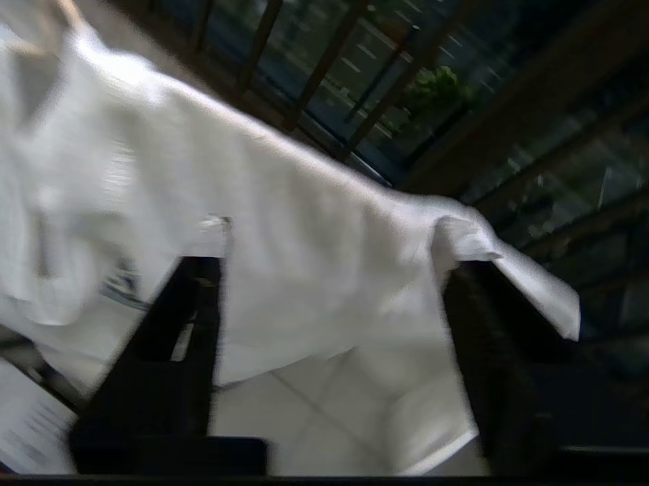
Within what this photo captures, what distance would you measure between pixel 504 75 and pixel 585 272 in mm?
415

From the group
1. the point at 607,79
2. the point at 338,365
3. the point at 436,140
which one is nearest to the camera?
the point at 607,79

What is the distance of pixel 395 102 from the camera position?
813 mm

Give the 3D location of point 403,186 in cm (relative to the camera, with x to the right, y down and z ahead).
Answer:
(15.9, -11.4, 90.8)

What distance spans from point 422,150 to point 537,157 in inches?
8.15

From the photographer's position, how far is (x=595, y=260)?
2.715 ft

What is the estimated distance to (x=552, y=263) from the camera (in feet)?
2.904

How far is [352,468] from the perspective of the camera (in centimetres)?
104.1

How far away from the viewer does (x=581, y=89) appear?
2.099ft

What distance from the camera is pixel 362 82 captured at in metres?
0.823

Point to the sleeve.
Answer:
[335,270]

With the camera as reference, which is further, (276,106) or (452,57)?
(276,106)

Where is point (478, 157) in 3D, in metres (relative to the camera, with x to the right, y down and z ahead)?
(0.272, -0.151, 0.795)

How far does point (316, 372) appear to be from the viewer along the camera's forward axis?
3.594 ft

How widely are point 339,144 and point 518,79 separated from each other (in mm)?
393

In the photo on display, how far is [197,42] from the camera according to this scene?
90.8cm

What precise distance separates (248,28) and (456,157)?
1.564 ft

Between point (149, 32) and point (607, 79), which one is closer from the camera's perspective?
point (607, 79)
